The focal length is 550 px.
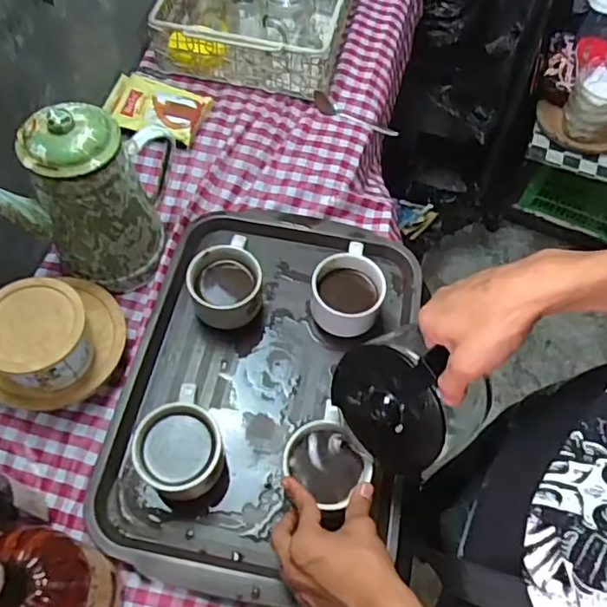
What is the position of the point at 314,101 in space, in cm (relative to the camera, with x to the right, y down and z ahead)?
(1.5, -28.0, 77.1)

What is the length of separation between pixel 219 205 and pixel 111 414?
288mm

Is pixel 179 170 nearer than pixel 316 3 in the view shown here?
Yes

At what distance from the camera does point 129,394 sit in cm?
59.2

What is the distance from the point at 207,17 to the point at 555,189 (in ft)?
3.152

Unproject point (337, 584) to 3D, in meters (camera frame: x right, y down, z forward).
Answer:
(0.025, 0.205, 0.405)

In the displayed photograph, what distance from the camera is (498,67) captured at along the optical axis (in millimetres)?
1165

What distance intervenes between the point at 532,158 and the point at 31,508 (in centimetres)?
119.3

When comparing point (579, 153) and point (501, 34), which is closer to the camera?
point (501, 34)

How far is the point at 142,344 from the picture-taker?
0.609 m

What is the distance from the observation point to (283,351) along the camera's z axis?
63.6 cm

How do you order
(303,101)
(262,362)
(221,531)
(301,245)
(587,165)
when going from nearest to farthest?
(221,531) → (262,362) → (301,245) → (303,101) → (587,165)

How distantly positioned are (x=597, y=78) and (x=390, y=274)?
793 mm

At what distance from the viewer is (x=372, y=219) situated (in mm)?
725

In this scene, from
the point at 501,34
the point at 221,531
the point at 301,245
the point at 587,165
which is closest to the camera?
the point at 221,531

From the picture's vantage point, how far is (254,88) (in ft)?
2.533

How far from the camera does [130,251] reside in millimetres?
614

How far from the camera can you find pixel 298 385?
2.014 ft

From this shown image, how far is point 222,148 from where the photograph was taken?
2.398 ft

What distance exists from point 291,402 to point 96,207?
0.285 m

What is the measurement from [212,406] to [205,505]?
0.101m

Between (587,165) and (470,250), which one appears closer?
(587,165)

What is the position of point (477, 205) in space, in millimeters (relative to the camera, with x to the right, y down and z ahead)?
(440, -249, 1402)
